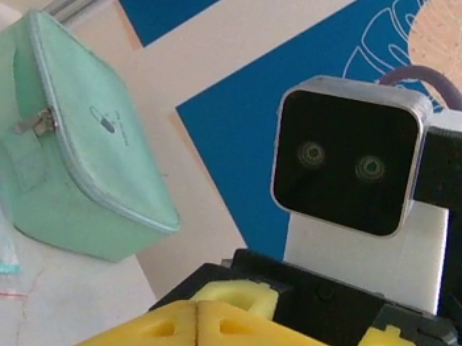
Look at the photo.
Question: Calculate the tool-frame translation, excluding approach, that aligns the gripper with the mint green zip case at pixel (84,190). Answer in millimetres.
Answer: left by 98, then down by 174

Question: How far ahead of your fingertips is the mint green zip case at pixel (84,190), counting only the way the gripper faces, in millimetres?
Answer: 329

